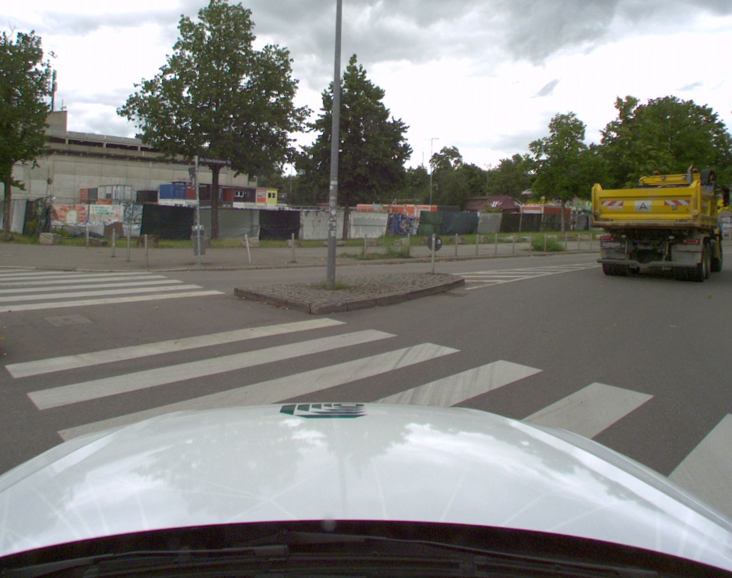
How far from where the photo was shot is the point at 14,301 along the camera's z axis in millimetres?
8552

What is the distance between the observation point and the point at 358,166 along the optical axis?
2616cm

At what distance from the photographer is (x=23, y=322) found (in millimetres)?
7038

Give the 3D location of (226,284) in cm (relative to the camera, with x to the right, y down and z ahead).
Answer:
(-325, -11, 1155)

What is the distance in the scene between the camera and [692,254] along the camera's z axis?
1465 centimetres

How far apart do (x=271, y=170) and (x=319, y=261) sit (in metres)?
7.33

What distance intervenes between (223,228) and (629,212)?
1994 centimetres

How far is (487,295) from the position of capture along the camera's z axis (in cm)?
1120

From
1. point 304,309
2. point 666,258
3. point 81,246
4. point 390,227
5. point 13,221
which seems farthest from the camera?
point 390,227

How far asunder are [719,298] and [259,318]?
982 centimetres

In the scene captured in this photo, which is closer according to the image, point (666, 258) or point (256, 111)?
point (666, 258)

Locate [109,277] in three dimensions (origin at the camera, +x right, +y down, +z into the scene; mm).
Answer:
(-6253, -249, 11937)

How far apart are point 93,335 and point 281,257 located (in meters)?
11.2

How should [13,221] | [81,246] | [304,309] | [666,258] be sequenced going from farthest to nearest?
[13,221], [81,246], [666,258], [304,309]

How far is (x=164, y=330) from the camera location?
687cm

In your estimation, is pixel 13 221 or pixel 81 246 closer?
pixel 81 246

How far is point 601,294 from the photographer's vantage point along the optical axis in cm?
1194

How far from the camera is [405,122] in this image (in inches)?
1087

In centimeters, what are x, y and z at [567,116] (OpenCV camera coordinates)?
(1596, -1386, 4162)

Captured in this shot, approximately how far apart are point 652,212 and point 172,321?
1289cm

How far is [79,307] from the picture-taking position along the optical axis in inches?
328

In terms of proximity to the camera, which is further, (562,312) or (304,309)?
(562,312)

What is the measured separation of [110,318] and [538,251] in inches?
903
